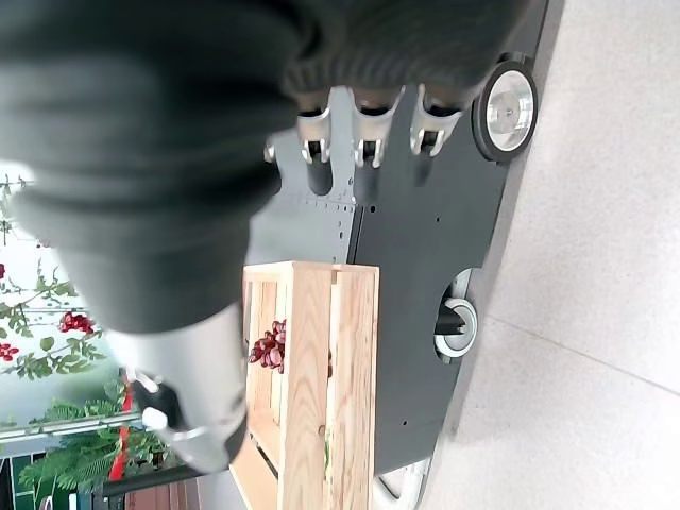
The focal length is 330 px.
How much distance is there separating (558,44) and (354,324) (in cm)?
75.4

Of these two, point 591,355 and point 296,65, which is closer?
point 296,65

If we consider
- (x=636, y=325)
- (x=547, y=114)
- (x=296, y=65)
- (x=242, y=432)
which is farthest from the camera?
(x=547, y=114)

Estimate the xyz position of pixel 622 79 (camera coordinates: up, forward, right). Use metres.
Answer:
(0.345, 0.592, 0.536)

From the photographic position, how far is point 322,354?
0.41 metres

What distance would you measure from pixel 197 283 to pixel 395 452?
796mm

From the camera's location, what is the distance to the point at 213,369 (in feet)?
0.24

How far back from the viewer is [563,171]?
2.163 ft

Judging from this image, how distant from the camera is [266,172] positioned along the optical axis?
6.2 centimetres

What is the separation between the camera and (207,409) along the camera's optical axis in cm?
7.6

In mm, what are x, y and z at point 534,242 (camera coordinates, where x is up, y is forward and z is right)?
(58, 689, 434)

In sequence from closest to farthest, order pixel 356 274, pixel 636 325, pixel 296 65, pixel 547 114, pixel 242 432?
pixel 296 65 < pixel 242 432 < pixel 356 274 < pixel 636 325 < pixel 547 114

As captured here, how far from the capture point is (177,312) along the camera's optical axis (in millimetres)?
63

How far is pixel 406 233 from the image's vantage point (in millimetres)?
608

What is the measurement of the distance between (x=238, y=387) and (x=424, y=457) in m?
0.86

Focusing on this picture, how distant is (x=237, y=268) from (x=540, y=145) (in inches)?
32.91

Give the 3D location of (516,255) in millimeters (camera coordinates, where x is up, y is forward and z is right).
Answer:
(34, 719, 414)

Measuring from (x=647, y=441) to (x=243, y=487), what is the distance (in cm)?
64.0

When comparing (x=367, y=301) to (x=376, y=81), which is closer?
(x=376, y=81)

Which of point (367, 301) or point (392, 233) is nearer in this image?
point (367, 301)

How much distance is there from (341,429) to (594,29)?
33.95 inches

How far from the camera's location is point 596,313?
0.59 meters

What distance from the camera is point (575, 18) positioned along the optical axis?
0.67 meters
